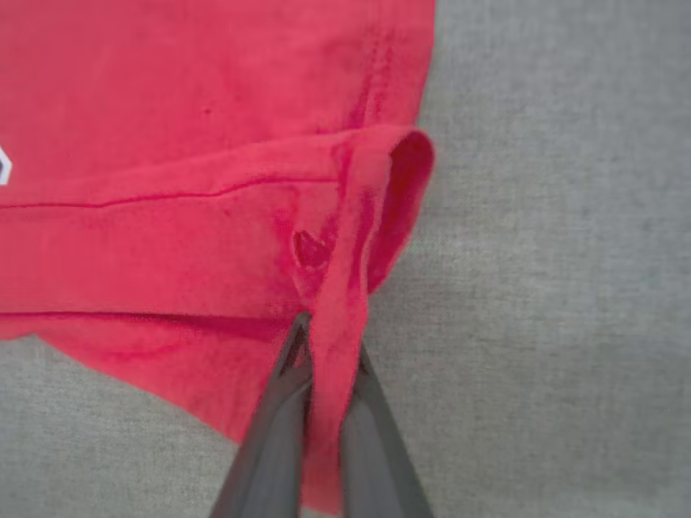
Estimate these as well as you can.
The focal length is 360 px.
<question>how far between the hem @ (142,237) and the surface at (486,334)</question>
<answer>roughly 11.0 centimetres</answer>
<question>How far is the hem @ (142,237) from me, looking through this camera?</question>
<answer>roughly 10.8 centimetres</answer>
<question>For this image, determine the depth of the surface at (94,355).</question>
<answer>roughly 10.8 centimetres</answer>
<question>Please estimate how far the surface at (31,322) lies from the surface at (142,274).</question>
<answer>roughly 4.6 centimetres</answer>
